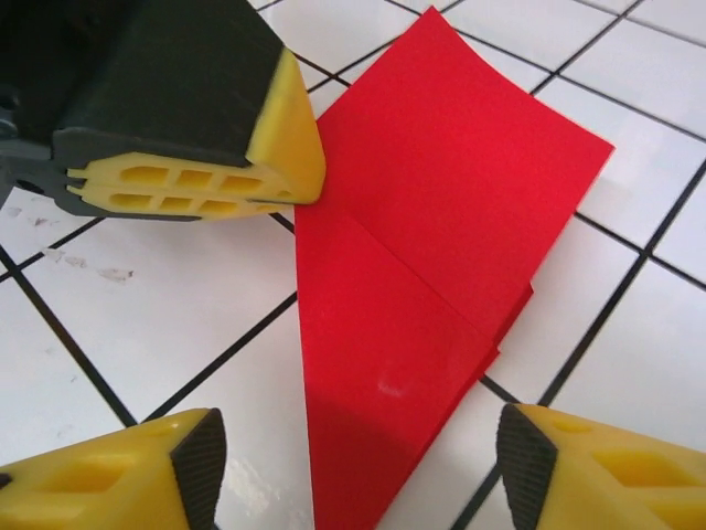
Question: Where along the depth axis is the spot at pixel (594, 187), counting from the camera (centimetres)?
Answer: It's 22.0 centimetres away.

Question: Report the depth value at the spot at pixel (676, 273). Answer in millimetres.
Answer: 191 millimetres or so.

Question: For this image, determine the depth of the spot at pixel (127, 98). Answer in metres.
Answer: 0.085 metres from the camera.

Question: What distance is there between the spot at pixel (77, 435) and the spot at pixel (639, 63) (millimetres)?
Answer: 367 millimetres

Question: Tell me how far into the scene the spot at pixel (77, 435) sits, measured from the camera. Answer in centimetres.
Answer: Roughly 15.2 centimetres.

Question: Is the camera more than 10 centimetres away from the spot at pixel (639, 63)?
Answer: Yep.

